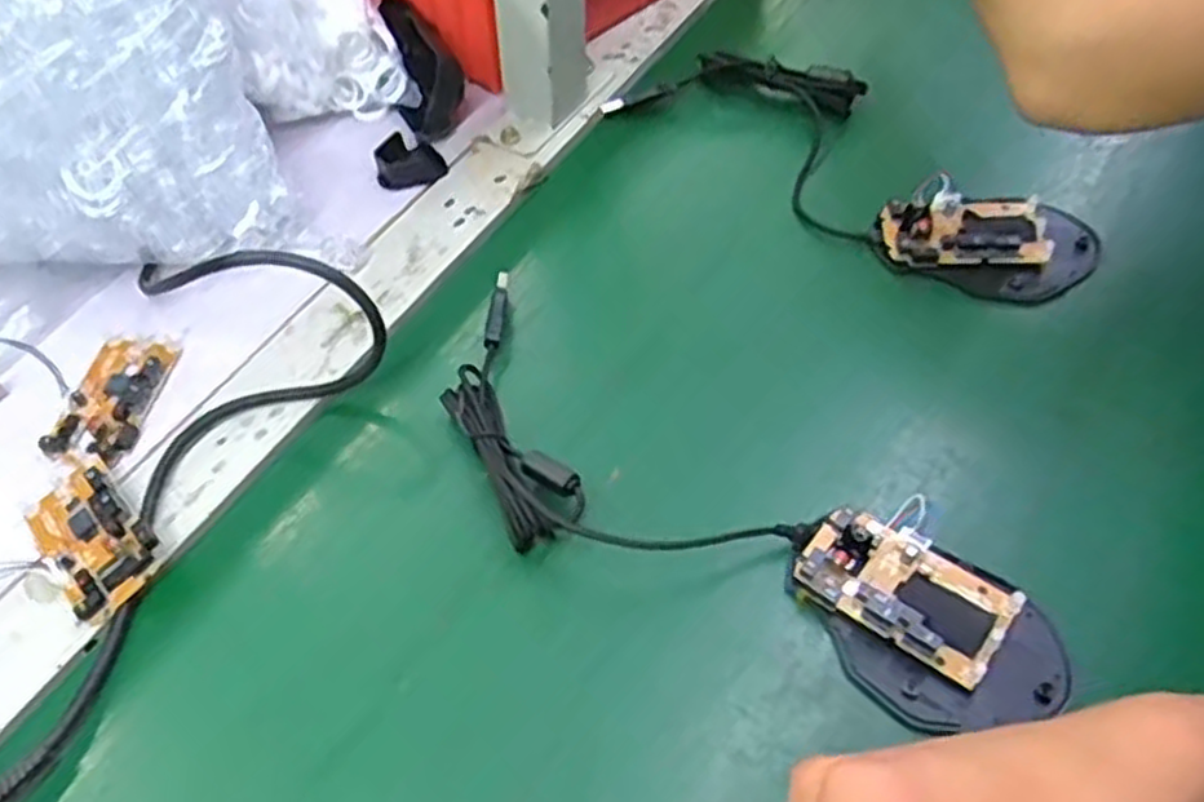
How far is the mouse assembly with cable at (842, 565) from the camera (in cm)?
40.7
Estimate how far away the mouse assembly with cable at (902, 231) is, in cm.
53.6
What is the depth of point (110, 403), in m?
0.472
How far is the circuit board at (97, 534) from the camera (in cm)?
42.2
